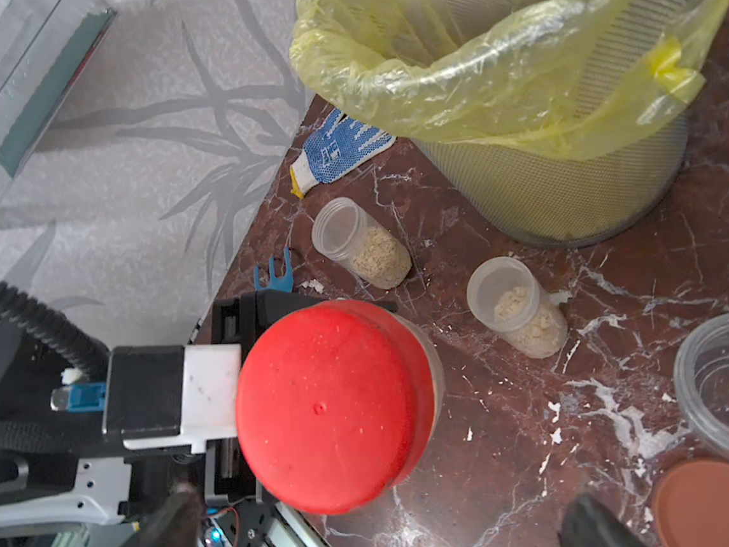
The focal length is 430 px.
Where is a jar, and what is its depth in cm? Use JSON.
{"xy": [350, 237], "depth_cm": 45.3}
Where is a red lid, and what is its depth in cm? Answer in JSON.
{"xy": [333, 381], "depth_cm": 14.1}
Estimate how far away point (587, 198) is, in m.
0.358
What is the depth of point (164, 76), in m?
0.696
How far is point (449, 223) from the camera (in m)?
0.537
